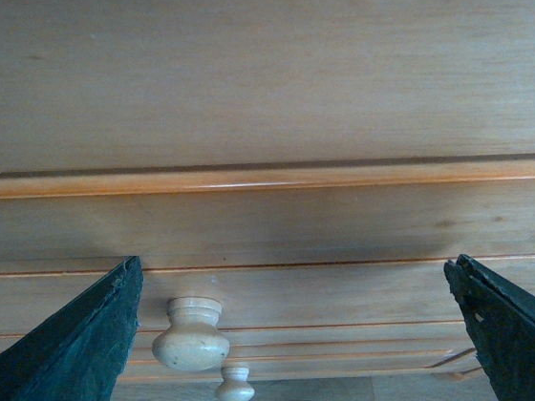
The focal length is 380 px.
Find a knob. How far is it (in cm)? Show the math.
Location: (192, 334)
Edge pixels: (191, 297), (191, 370)
Apparent size = 370 - 297 = 73 px
Physical size ~ 2.2 cm
Distance from the camera = focal length * physical size / apparent size = 380 * 2.2 / 73 = 11.5 cm
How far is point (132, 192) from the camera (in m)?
0.073
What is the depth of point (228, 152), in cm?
6.7
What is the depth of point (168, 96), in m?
0.060
